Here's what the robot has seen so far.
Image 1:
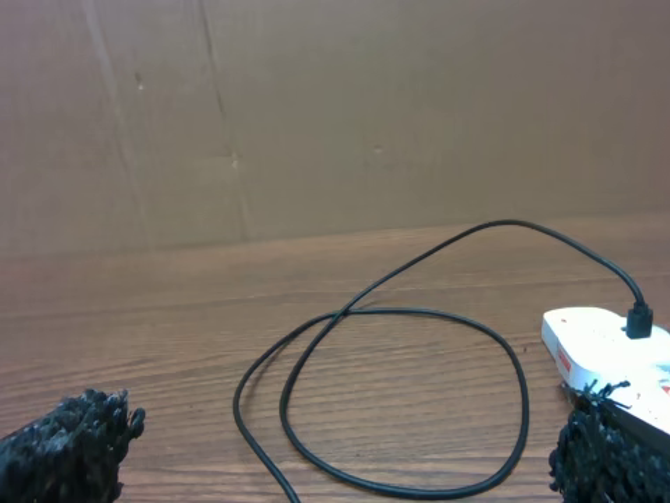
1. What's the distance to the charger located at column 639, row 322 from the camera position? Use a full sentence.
The depth of the charger located at column 639, row 322 is 0.284 metres.
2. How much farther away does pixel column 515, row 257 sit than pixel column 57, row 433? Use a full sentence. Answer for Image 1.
The depth of pixel column 515, row 257 exceeds that of pixel column 57, row 433 by 0.447 metres.
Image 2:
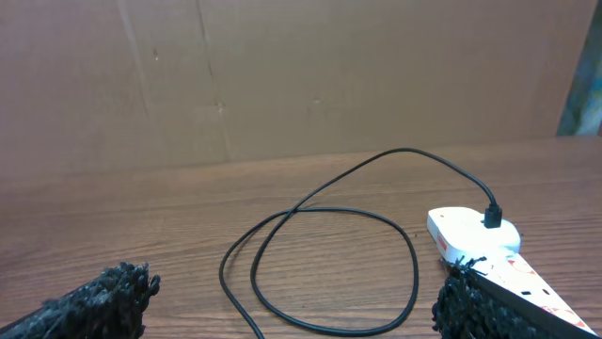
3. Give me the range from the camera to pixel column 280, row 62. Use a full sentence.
The estimated depth of pixel column 280, row 62 from the camera is 0.569 metres.
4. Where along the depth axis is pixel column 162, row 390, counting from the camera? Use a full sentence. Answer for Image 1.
Along the camera's viewing axis, pixel column 162, row 390 is 0.388 metres out.
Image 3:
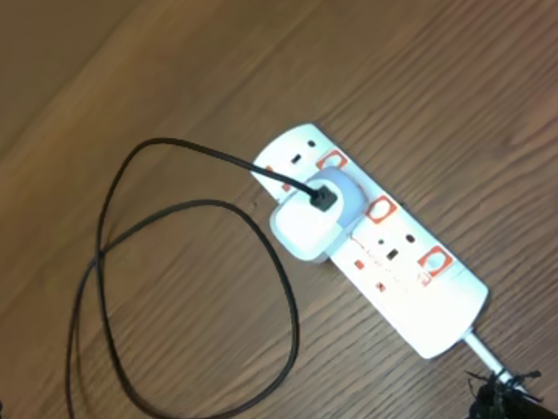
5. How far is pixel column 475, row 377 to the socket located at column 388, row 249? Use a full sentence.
The distance from pixel column 475, row 377 to the socket located at column 388, row 249 is 0.106 metres.
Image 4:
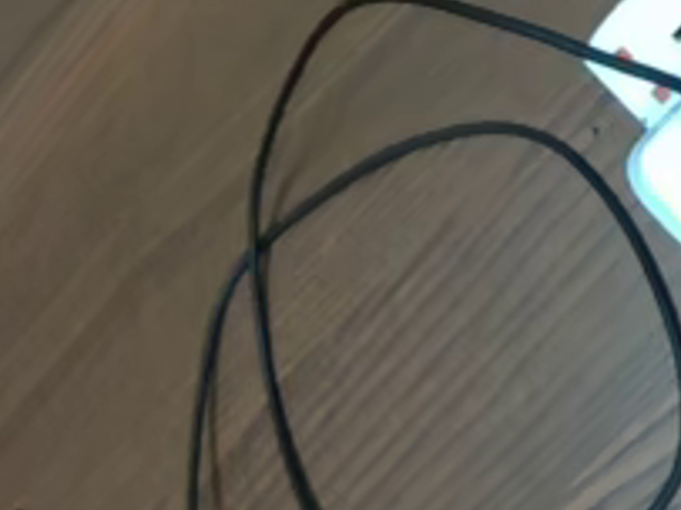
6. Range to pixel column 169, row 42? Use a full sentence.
The picture puts pixel column 169, row 42 at a depth of 0.571 metres.
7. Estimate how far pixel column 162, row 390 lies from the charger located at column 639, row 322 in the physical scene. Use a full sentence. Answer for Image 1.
A straight line from the charger located at column 639, row 322 to pixel column 162, row 390 would be 0.366 metres long.
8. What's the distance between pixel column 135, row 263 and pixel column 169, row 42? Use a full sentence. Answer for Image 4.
Pixel column 135, row 263 and pixel column 169, row 42 sit about 0.112 metres from each other.
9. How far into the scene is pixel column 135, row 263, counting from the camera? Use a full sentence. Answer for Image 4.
The estimated depth of pixel column 135, row 263 from the camera is 0.566 metres.
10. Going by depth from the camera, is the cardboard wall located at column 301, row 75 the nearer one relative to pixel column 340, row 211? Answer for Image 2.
No.
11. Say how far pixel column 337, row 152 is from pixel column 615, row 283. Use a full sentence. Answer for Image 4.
Between pixel column 337, row 152 and pixel column 615, row 283, the distance is 0.149 metres.
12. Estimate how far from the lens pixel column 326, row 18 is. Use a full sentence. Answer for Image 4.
Pixel column 326, row 18 is at a depth of 0.514 metres.
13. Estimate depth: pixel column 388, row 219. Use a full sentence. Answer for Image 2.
The distance from the camera to pixel column 388, row 219 is 0.412 metres.
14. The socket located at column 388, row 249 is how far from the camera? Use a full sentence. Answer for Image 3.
The distance from the camera to the socket located at column 388, row 249 comes out to 0.374 metres.
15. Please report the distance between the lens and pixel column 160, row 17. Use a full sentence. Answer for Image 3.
The range from the camera to pixel column 160, row 17 is 0.529 metres.
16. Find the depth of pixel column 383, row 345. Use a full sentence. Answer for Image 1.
Pixel column 383, row 345 is at a depth of 0.406 metres.
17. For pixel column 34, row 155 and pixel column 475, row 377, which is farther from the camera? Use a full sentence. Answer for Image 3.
Between pixel column 34, row 155 and pixel column 475, row 377, the object deeper in the scene is pixel column 34, row 155.
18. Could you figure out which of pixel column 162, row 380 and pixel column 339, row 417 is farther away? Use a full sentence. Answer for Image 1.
Measured from the camera, the farther of pixel column 162, row 380 and pixel column 339, row 417 is pixel column 162, row 380.
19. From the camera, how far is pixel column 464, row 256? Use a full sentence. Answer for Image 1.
The z-distance from the camera to pixel column 464, row 256 is 0.539 metres.
